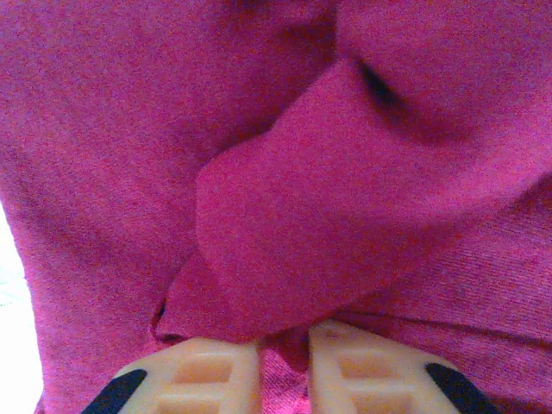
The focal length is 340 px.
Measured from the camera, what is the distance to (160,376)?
0.064 meters

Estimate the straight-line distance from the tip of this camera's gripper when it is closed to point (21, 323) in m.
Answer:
0.117

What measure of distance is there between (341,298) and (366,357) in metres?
0.015

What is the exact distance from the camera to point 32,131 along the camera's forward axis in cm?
8.6

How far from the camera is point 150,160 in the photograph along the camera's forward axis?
0.080 m

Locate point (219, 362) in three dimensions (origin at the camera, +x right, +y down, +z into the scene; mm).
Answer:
(-12, 32, 69)

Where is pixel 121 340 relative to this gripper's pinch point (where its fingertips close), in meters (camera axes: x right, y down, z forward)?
(-0.048, 0.004, 0.004)

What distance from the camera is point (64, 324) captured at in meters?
0.098

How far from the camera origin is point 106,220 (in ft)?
0.284

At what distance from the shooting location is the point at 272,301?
0.221 ft

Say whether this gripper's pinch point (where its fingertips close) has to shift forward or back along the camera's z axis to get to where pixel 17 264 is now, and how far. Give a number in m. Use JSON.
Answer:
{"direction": "forward", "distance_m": 0.034}

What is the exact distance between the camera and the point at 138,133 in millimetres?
79

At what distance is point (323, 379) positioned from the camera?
0.064m

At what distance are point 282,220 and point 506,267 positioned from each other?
51 mm

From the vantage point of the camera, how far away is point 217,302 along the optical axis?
0.077 metres

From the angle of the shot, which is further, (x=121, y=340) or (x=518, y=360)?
(x=121, y=340)

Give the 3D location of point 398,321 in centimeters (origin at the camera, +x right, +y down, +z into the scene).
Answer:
(2.8, 2.7, 7.9)

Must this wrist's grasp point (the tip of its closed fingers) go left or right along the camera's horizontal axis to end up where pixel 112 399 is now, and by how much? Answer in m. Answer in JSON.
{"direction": "left", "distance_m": 0.031}

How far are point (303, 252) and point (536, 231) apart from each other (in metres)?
0.051

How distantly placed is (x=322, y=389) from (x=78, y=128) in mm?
82

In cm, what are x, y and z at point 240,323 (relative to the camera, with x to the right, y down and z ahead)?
(-0.8, 2.5, 7.1)

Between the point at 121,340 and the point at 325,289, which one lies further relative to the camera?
the point at 121,340

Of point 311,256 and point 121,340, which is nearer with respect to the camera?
point 311,256

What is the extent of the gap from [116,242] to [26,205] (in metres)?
0.027

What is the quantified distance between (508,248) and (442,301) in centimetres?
1.8
